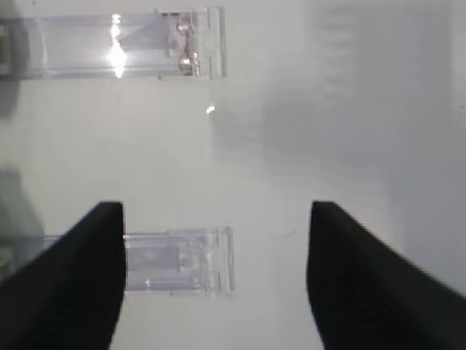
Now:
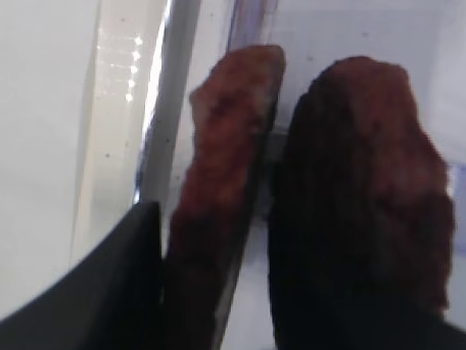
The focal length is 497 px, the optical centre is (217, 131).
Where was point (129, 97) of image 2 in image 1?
out of view
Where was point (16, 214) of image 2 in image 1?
out of view
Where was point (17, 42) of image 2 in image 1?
out of view
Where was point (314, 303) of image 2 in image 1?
on the gripper
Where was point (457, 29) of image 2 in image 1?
out of view
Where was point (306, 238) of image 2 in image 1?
on the gripper
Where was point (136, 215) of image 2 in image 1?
on the gripper
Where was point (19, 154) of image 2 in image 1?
out of view
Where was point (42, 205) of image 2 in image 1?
out of view
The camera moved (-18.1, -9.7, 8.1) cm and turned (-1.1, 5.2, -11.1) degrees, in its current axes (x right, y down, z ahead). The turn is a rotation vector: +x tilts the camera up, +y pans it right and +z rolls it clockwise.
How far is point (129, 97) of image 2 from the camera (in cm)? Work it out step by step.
In image 1: out of view, so can't triangulate
Depth by eye ≈ 17.9 cm
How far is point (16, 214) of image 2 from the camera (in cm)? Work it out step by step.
In image 1: out of view, so can't triangulate
Depth by eye ≈ 18.6 cm
